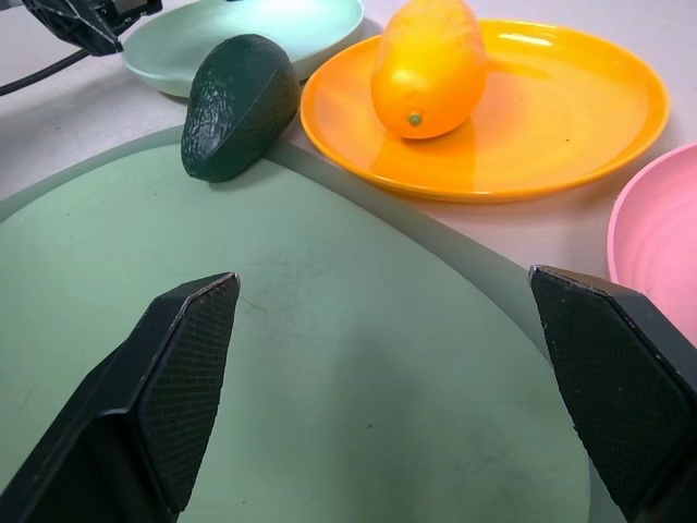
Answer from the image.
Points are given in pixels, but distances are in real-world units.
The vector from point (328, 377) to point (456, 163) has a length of 12.9 cm.
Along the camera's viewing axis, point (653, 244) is 16.2 cm out.
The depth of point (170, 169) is 24.8 cm.
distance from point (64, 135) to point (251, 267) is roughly 21.1 cm
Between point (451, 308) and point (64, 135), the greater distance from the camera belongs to point (64, 135).
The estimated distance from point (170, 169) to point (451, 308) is 17.9 cm.
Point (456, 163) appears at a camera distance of 21.9 cm.
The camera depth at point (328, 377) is 15.1 cm.
